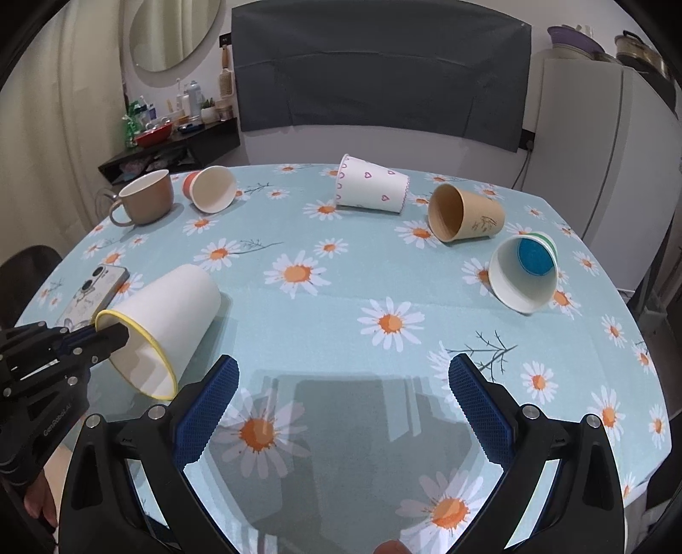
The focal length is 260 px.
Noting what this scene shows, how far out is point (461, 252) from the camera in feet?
0.922

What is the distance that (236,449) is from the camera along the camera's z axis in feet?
0.435

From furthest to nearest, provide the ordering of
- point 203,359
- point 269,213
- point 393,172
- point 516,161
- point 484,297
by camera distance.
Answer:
point 516,161
point 269,213
point 393,172
point 484,297
point 203,359

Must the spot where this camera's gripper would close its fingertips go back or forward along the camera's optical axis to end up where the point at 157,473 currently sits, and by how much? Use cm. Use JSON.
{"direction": "back", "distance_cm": 9.0}

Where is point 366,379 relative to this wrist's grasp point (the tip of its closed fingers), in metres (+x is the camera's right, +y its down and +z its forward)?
(0.017, 0.030, 0.044)

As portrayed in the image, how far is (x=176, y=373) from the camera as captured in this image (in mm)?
131

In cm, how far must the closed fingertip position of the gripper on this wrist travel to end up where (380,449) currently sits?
7.0

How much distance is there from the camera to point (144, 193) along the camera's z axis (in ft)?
0.993

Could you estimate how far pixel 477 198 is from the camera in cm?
26.2

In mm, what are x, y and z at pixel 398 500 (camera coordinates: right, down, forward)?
(34, 126, 111)

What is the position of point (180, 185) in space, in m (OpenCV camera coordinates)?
(-0.349, -0.215, 0.468)

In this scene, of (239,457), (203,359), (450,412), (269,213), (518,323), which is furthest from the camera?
(269,213)

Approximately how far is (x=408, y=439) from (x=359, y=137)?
3.281 ft

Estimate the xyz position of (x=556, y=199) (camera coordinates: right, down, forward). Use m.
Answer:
(0.747, -0.292, 0.640)

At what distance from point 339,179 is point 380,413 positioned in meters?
0.264

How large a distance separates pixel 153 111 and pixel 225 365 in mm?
1342

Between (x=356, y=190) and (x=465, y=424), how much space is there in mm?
279

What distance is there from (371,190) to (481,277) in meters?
0.168

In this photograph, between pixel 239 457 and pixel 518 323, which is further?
pixel 518 323

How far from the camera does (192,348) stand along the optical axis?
15.2 cm

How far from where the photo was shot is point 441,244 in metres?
0.293

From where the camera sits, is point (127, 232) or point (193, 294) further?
point (127, 232)

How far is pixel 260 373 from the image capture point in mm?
176

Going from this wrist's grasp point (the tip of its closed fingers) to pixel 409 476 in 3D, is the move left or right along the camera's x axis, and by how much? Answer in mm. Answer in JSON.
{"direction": "right", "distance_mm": 41}

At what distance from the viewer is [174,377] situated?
0.128m

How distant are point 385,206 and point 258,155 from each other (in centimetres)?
91.4

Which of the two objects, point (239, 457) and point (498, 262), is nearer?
point (239, 457)
